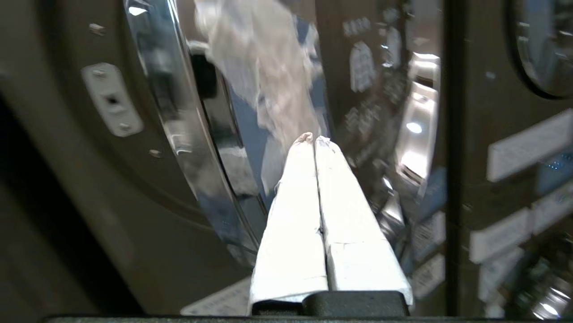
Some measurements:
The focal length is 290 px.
i need the depth for pixel column 205, row 306
[1] 29.0 in
[2] 17.9 in
[3] 11.1 in
Answer: [2]
If I'm looking through this camera, how far away is pixel column 549, row 63?
[1] 44.7 in
[2] 146.4 in
[3] 80.9 in
[4] 24.7 in
Answer: [4]
Which is farther out, pixel column 524, row 153 or pixel column 480, row 292?
[1] pixel column 524, row 153
[2] pixel column 480, row 292
Answer: [2]
Let me know the depth of pixel column 15, row 302.
[1] 13.7 in
[2] 37.6 in
[3] 19.2 in
[4] 26.8 in
Answer: [1]
Of pixel column 41, row 303 and pixel column 523, row 53, which has the smaller depth?
[1] pixel column 41, row 303
[2] pixel column 523, row 53
Answer: [1]
